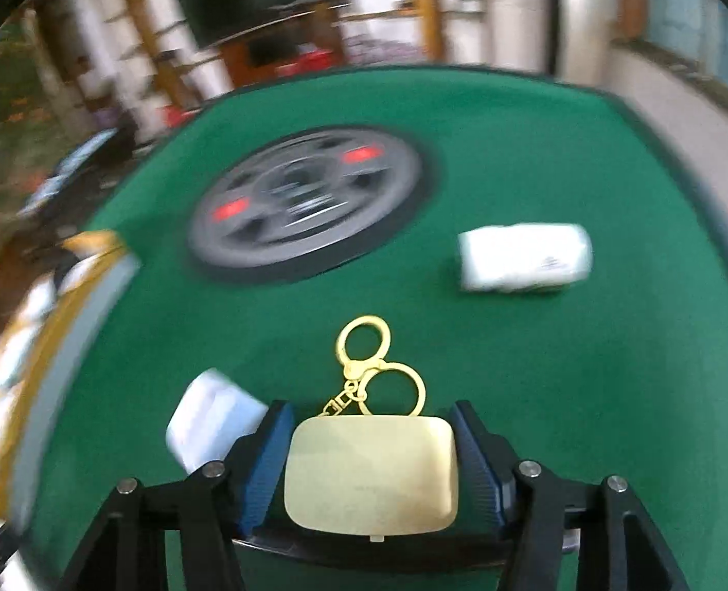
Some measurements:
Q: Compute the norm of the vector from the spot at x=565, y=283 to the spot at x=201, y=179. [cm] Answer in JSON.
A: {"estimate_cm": 35.5}
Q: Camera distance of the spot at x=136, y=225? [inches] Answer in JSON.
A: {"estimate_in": 11.2}
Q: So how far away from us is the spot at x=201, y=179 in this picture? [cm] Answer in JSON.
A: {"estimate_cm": 30.7}
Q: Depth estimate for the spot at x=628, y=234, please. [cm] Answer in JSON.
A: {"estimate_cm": 16.8}
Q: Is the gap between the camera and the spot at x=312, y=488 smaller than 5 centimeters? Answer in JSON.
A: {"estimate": false}
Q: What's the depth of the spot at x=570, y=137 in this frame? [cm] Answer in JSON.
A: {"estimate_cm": 25.8}
